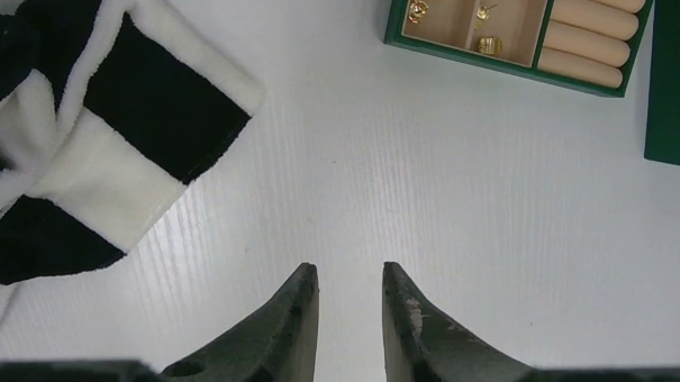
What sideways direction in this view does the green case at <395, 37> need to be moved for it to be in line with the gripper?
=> Left.
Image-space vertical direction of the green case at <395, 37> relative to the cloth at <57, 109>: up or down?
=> Up.
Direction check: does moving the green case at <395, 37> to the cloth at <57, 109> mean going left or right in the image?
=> Left.
